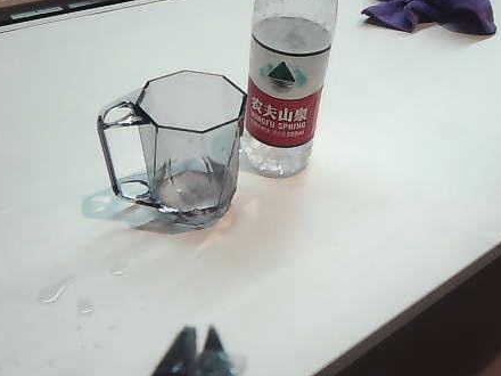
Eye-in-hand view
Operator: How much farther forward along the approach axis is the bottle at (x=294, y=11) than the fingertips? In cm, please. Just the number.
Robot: 30.5
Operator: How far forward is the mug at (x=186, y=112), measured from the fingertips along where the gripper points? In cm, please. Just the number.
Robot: 30.1
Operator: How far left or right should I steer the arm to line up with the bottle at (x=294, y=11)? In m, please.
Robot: 0.038 right
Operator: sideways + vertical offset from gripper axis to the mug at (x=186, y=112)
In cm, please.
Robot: 4.4 left, then 9.7 down
